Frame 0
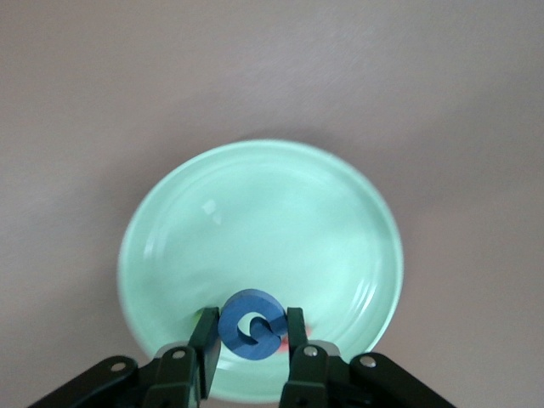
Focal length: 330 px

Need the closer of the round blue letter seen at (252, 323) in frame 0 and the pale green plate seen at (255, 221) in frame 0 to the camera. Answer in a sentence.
Comparing how far the round blue letter seen at (252, 323) in frame 0 and the pale green plate seen at (255, 221) in frame 0 are from the camera, the nearer is the round blue letter.
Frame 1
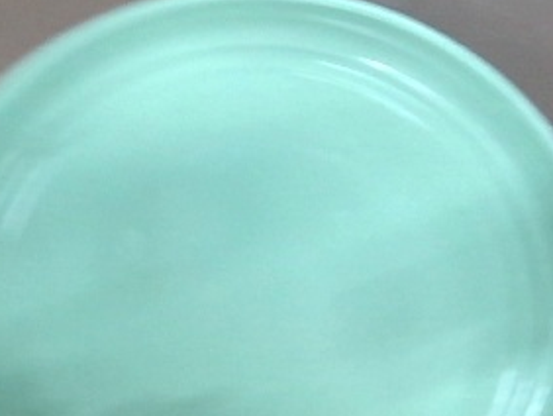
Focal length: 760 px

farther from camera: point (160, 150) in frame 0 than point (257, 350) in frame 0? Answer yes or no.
yes
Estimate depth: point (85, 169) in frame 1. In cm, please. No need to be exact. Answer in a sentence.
Seen from the camera, point (85, 169) in frame 1 lies at a depth of 22 cm.
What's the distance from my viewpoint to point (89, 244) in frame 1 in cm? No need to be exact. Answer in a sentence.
Relative to the camera, point (89, 244) in frame 1 sits at a depth of 22 cm.
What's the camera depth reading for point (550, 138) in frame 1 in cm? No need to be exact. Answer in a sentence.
Point (550, 138) in frame 1 appears at a camera distance of 19 cm.
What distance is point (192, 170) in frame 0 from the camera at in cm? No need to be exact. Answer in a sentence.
The z-distance from the camera to point (192, 170) in frame 0 is 22 cm.
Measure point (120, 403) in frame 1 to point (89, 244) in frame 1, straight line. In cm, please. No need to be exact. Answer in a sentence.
In the real scene, point (120, 403) in frame 1 and point (89, 244) in frame 1 are separated by 5 cm, point to point.
